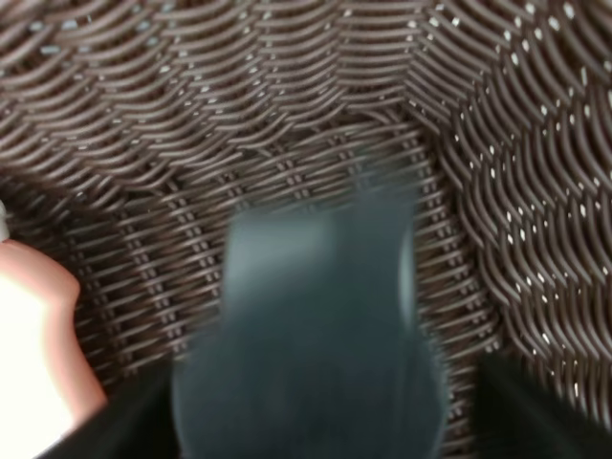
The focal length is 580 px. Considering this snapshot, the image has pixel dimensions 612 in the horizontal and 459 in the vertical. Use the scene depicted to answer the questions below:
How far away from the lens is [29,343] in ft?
0.69
